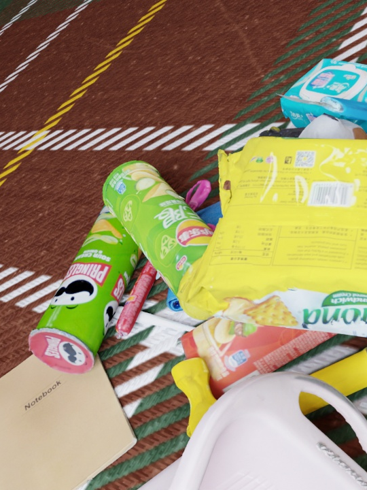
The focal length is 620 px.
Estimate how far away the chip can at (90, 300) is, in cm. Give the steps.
Edge pixels: (127, 232), (49, 366)
Real span across the view ≈ 17.6 cm
Apparent span = √((127 − 49)² + (366 − 232)²) = 155 px
Distance = focal length × real span ÷ apparent span = 620 × 17.6 ÷ 155 = 70.4 cm
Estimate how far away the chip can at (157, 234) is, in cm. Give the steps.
Edge pixels: (118, 165), (195, 263)
Real span across the view ≈ 12.7 cm
Apparent span = √((195 − 118)² + (263 − 165)²) = 125 px
Distance = focal length × real span ÷ apparent span = 620 × 12.7 ÷ 125 = 63.0 cm
